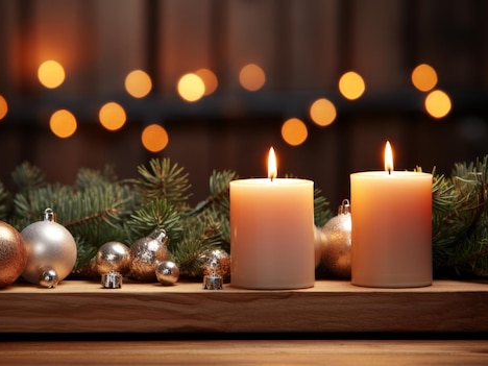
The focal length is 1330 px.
What's the depth to pixel (443,295)?
1.166 m.
Distance of the gold glitter ornament at (338,242) from camera < 0.51 m?
Nope.
the silver glitter ornament at (48,251) further than 2 m from cam
Nope.
At what distance from the camera does the white pillar candle at (391,227) appear?
1.189 m.
How far apart are pixel (443,295) and the white pillar candle at (391,227) in real space, point to point?
0.076 m.
